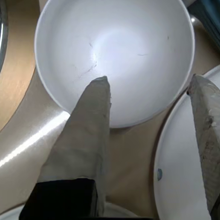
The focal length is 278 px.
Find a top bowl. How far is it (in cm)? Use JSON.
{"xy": [114, 28], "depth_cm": 22.8}
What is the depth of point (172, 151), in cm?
26.5
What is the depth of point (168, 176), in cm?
26.2
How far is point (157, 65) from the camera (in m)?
0.218
